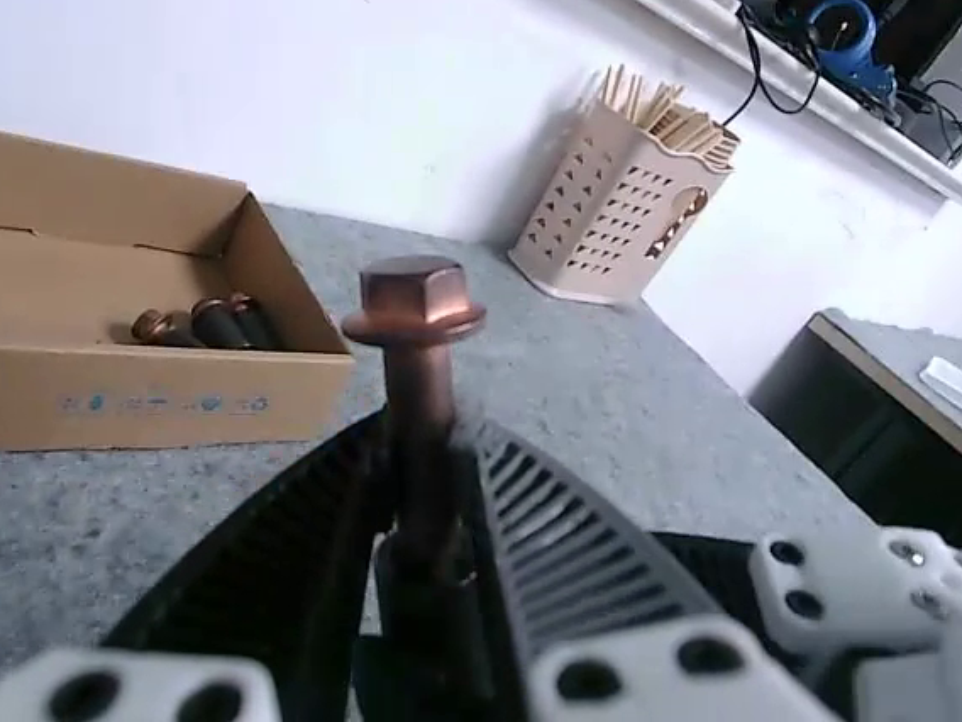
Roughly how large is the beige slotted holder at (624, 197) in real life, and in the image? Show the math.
Real size ≈ 15.6 cm
Opposite edges: (571, 299), (657, 143)
Apparent size = √((657 - 571)² + (299 - 143)²) = 178 px
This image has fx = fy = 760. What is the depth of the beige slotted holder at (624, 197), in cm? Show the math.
Distance from the camera = focal length × real size / apparent size = 760 × 15.6 / 178 = 66.6 cm
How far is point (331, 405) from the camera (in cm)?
35.4
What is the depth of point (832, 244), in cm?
105.6
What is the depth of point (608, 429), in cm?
52.8
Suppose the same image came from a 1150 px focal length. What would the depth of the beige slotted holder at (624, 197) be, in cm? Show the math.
Distance from the camera = focal length × real size / apparent size = 1150 × 15.6 / 178 = 100.8 cm
